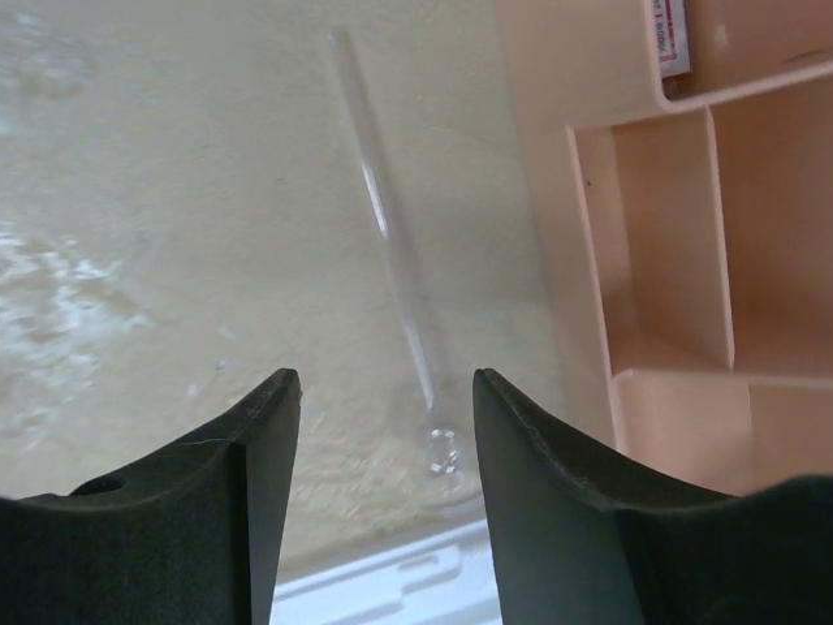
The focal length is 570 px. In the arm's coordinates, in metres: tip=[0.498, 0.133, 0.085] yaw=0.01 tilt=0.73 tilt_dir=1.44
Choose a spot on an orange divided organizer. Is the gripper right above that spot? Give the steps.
Orange divided organizer: pixel (751, 279)
Going straight down, the gripper lands at: (366, 331)
Gap right in the picture ≈ 0.124 m
Gap up in the picture ≈ 0.023 m
Picture right, in the arm's axes = (cos(yaw), sin(yaw)) = (cos(0.01), sin(0.01)) = (1.000, 0.010)
Picture up, in the arm's axes = (-sin(yaw), cos(yaw)) = (-0.010, 1.000)
Move = gap right · picture right + gap up · picture up = 0.124 · (1.000, 0.010) + 0.023 · (-0.010, 1.000) = (0.124, 0.024) m
New position = tip + move = (0.498, 0.133) + (0.124, 0.024) = (0.622, 0.157) m
Length of the move = √(0.124² + 0.024²) = 0.126 m
Lined up (within 0.02 m)? 0.126 ≥ 0.02, so no
